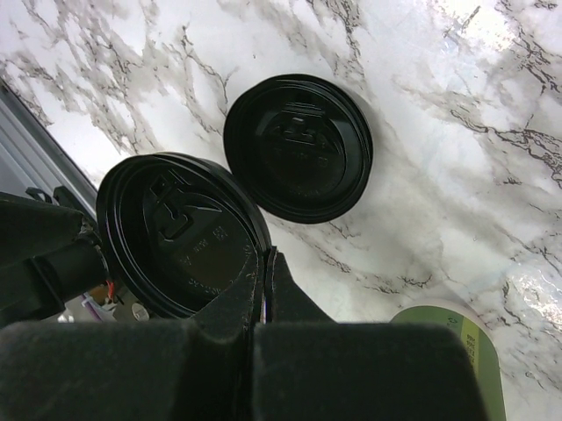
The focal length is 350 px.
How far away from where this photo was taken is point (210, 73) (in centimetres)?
25.6

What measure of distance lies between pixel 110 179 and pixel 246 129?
9.2cm

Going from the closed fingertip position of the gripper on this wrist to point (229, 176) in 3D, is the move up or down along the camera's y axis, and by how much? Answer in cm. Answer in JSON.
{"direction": "up", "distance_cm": 3.4}

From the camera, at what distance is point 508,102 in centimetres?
16.8

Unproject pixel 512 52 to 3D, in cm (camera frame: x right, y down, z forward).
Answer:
(10.8, -7.6, 16.1)

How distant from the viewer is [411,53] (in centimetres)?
18.3

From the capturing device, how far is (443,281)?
215 millimetres

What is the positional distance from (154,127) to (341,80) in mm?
180

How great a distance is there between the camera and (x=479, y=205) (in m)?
0.190

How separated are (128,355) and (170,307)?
0.158 m

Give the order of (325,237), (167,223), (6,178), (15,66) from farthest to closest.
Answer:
1. (6,178)
2. (15,66)
3. (325,237)
4. (167,223)

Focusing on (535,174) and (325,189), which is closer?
(535,174)

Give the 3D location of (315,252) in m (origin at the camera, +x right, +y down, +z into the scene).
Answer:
(0.024, 0.030, 0.259)

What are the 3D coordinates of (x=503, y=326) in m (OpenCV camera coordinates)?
(0.132, 0.069, 0.205)

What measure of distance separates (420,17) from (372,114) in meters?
0.054

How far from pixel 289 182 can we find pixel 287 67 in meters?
0.075

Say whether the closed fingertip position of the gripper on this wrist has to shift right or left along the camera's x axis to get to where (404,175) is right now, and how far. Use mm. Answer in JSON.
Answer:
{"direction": "right", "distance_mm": 79}

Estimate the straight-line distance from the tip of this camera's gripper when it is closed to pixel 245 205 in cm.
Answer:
2.8

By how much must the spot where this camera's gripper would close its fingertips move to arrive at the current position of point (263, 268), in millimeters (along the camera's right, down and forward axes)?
(-1, 0, -30)

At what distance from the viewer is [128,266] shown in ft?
0.575

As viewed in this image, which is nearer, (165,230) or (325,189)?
(165,230)

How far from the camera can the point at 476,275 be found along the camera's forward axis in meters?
0.203

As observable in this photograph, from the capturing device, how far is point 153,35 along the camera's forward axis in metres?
0.274

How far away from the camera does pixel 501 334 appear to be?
0.678 ft

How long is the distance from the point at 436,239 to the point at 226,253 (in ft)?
0.423

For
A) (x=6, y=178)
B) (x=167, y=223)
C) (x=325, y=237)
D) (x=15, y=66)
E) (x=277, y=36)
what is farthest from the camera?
(x=6, y=178)

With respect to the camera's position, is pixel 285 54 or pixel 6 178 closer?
pixel 285 54
